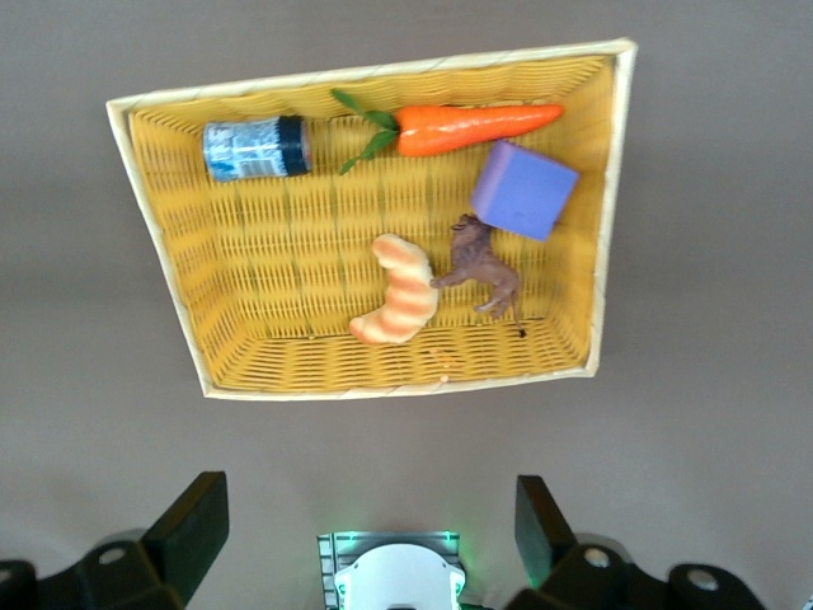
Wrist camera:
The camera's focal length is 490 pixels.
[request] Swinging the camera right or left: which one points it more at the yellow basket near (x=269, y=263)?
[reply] left
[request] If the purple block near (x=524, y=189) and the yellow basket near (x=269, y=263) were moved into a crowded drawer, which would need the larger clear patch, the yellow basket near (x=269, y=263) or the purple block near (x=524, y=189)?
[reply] the yellow basket
